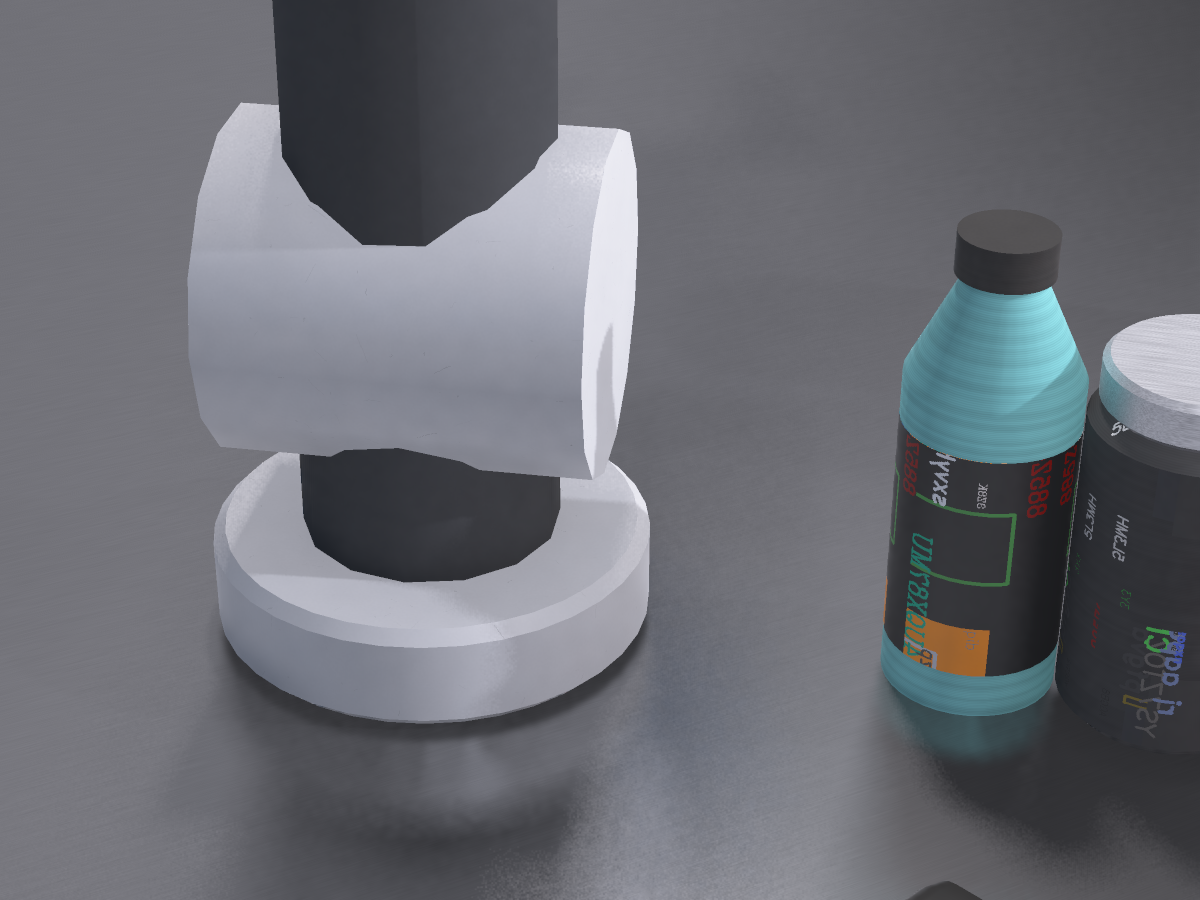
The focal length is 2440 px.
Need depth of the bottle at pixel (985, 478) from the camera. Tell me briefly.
Around 71.1cm.
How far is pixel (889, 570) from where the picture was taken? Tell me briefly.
Roughly 75.6cm from the viewpoint.
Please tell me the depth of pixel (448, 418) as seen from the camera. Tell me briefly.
Its depth is about 71.1cm.
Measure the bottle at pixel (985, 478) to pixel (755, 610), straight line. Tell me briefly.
Just about 11.9cm.
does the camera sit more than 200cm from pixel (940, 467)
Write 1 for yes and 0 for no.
0
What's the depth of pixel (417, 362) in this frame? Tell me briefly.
Approximately 70.0cm.
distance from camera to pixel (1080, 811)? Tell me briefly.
71.4cm.
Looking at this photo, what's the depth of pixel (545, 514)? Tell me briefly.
Somewhere near 76.9cm.
